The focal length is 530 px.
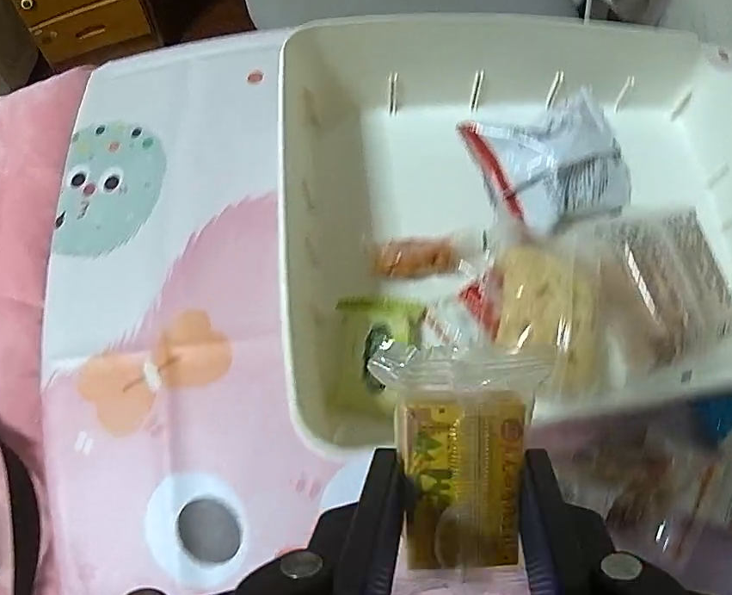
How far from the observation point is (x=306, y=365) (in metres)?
0.245

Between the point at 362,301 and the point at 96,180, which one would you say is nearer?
the point at 362,301

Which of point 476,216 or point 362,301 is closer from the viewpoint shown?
point 362,301

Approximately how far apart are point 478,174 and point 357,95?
10.2 cm

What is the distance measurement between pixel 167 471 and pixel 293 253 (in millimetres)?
159

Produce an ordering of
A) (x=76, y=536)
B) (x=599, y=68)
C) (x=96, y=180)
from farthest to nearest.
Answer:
(x=96, y=180), (x=599, y=68), (x=76, y=536)

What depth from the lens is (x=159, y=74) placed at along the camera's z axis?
395 millimetres

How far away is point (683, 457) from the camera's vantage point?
0.878ft

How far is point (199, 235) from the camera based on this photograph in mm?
344

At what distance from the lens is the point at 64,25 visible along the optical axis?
1.055 meters

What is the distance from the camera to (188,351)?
0.319m

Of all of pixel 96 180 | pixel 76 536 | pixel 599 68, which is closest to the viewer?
pixel 76 536

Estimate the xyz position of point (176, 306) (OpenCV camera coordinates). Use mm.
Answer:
(-123, 4, 329)

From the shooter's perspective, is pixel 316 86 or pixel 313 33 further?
pixel 316 86

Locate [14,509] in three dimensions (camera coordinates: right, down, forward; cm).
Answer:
(-33.0, 18.0, 37.6)

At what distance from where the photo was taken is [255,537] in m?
0.282

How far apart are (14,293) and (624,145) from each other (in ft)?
1.943

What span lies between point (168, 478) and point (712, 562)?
0.354 meters

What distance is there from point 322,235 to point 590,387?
0.186 meters

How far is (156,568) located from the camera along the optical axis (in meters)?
0.276

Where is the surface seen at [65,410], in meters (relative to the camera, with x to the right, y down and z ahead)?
(-0.204, 0.070, 0.309)

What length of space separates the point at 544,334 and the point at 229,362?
0.610ft

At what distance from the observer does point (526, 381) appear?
0.371 ft
